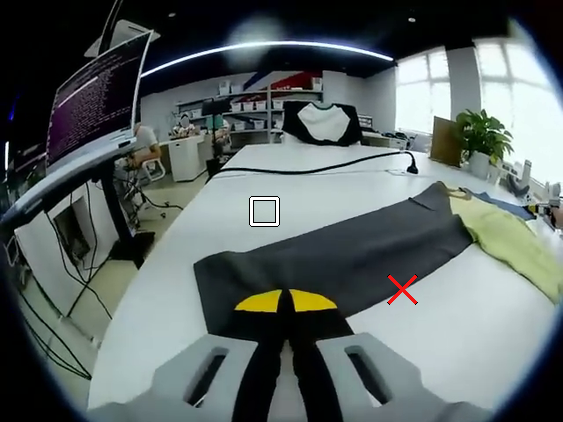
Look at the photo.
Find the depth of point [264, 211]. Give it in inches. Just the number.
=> 9.4
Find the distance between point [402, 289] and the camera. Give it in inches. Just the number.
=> 4.5
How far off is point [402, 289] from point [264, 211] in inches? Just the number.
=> 7.2
